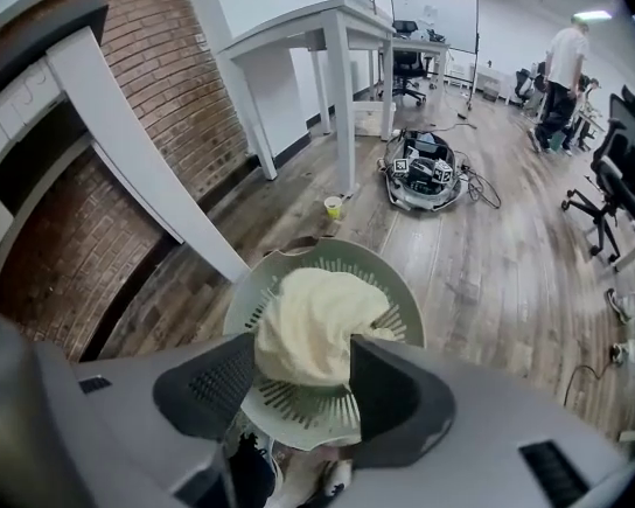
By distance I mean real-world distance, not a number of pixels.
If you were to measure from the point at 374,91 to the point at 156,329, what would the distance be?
11.216 ft

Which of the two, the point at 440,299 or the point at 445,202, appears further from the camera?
the point at 445,202

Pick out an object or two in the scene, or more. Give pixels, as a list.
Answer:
- green basket [393, 289]

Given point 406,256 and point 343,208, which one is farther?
point 343,208

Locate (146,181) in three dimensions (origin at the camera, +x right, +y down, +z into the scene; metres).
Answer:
(-0.219, -0.094, 0.159)

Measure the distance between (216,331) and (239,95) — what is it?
3.312ft

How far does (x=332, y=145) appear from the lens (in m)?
1.153

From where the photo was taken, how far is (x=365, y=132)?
116.9cm

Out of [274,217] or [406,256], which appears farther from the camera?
[274,217]

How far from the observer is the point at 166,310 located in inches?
24.22

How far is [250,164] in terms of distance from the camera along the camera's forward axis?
1.058 metres

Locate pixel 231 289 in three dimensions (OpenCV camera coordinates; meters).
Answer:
(-0.336, 0.140, 0.644)

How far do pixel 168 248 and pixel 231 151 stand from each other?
2.247ft

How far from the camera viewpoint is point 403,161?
0.693m

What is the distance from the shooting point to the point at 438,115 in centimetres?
141.6

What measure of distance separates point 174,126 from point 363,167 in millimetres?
1014

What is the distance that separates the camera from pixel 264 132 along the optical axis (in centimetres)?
84.3

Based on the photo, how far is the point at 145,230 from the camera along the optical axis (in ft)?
2.102
